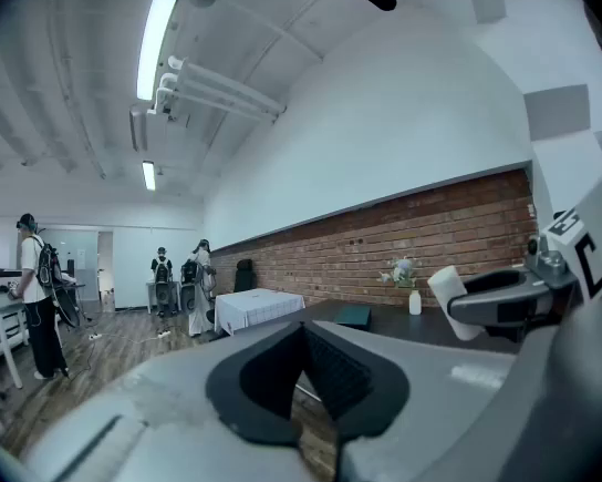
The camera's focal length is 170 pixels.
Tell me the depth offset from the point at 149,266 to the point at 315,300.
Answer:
-157.7 cm
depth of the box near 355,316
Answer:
71.3 cm
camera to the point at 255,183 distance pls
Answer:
194.6 cm
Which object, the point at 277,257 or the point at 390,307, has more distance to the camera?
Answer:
the point at 277,257
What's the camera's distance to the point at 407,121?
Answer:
70.5 cm
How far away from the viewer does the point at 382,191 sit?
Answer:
86.4 cm
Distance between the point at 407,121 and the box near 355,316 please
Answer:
104.9 cm
